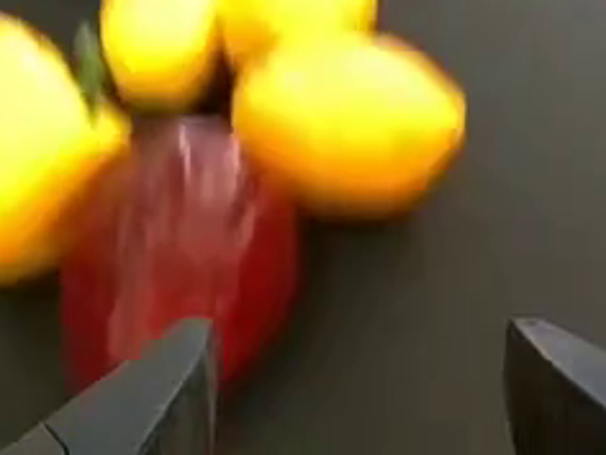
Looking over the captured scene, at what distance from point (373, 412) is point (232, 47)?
0.14 m

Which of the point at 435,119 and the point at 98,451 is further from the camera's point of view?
the point at 435,119

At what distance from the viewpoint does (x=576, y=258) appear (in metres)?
0.29

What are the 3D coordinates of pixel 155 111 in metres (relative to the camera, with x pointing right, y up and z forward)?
(-0.058, 0.046, 0.328)

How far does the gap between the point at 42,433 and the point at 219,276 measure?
18.0 cm

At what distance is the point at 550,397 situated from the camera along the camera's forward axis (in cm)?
9.1

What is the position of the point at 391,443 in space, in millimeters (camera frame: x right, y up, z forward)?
(29, -71, 274)

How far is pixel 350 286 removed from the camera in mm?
303

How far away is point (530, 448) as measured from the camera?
9.7cm

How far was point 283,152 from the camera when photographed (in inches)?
11.01

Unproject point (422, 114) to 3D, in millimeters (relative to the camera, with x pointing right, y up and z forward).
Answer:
(40, 38, 281)

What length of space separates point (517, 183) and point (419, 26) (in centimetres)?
8.6

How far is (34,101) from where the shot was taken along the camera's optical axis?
0.29 metres

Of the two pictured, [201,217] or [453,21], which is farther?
[453,21]

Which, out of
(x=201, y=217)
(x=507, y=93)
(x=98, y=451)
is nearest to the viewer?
(x=98, y=451)

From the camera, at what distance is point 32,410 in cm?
30.0

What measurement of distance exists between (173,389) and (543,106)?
0.908 ft

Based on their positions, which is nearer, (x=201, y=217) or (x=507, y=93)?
(x=201, y=217)

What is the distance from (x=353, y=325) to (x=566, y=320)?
0.07 m

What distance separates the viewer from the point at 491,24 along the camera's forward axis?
1.156 feet

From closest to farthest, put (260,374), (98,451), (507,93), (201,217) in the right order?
(98,451) < (201,217) < (260,374) < (507,93)

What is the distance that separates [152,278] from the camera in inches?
9.79

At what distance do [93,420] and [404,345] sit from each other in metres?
0.22
